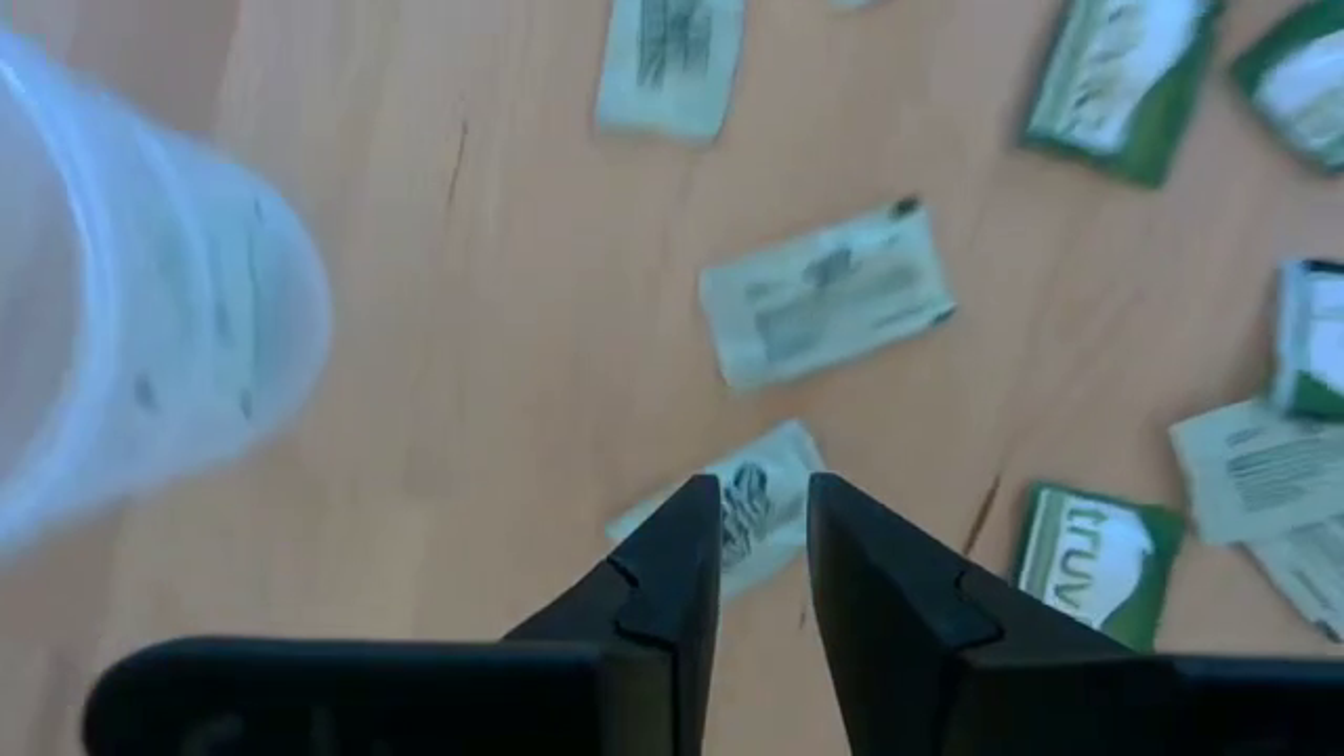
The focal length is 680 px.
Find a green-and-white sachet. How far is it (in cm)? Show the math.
Position in the image: (1118, 95)
Opposite edges: (1052, 48), (1195, 97)
Apparent size = sqrt((1195 - 1052)**2 + (97 - 48)**2) = 151 px
Real size ~ 3.8 cm
Depth = focal length * real size / apparent size = 680 * 3.8 / 151 = 17.1 cm
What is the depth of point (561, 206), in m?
0.18
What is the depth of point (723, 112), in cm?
18.0
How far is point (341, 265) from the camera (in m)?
0.19
